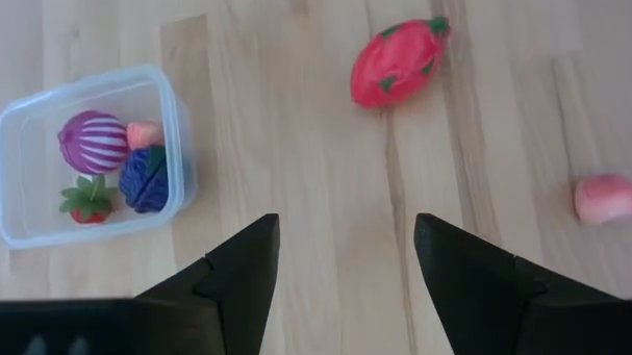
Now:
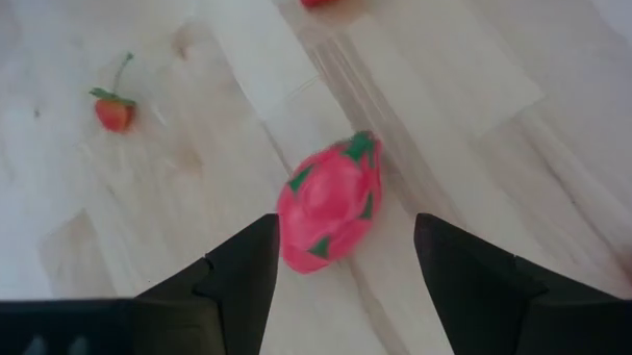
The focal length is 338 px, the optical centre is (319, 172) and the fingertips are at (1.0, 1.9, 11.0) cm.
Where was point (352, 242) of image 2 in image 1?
[407, 91]
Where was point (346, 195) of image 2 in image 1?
[417, 51]
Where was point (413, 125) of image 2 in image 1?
[477, 33]
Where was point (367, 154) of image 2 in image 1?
[441, 30]
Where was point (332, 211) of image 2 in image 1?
[404, 58]
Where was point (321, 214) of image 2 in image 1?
[395, 58]
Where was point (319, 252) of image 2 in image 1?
[384, 87]
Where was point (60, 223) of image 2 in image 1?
[184, 16]
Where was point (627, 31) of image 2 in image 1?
out of view
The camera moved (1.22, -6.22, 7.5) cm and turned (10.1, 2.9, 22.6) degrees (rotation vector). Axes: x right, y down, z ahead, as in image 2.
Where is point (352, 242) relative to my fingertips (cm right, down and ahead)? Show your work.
In image 1: (407, 91)
Lens distortion: small
With the camera's turn undone = (407, 91) rotated by (-10.1, -2.9, -22.6) degrees = (362, 128)
Shift in y = 128 − 242 = -114 px
Pixels from centre = 128 − 172 = -44 px
Depth = (focal length × move down − pixels from centre × move ahead) ÷ shift = (338 × (-6.22) − (-44) × 7.5) ÷ (-114) = (-2102.36 − (-330)) ÷ (-114) = -1772.36 ÷ (-114) = 15.5 cm
Right of the camera = (x − centre x) × depth ÷ focal length = (352 − 319) × 15.5 ÷ 338 = 1.5 cm
Down from the camera = (y − centre y) × depth ÷ focal length = (242 − 172) × 15.5 ÷ 338 = 3.2 cm
Offset = (right, down, depth) − fingertips = (1.5, 3.2, 15.5) − (1.0, 1.9, 11.0) = (0.5, 1.3, 4.5) cm
Would the fingertips close on that exact spot? no
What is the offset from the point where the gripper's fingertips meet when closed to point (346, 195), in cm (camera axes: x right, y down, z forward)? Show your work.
In image 1: (417, 51)
Lens distortion: small
With the camera's turn undone = (417, 51) rotated by (-10.1, -2.9, -22.6) degrees = (355, 91)
Shift in y = 91 − 195 = -104 px
Pixels from centre = 91 − 172 = -81 px
Depth = (focal length × move down − pixels from centre × move ahead) ÷ shift = (338 × (-6.22) − (-81) × 7.5) ÷ (-104) = (-2102.36 − (-607.5)) ÷ (-104) = -1494.86 ÷ (-104) = 14.4 cm
Right of the camera = (x − centre x) × depth ÷ focal length = (346 − 319) × 14.4 ÷ 338 = 1.2 cm
Down from the camera = (y − centre y) × depth ÷ focal length = (195 − 172) × 14.4 ÷ 338 = 1.0 cm
Offset = (right, down, depth) − fingertips = (1.2, 1.0, 14.4) − (1.0, 1.9, 11.0) = (0.2, -0.9, 3.4) cm
Would the fingertips close on that exact spot? no
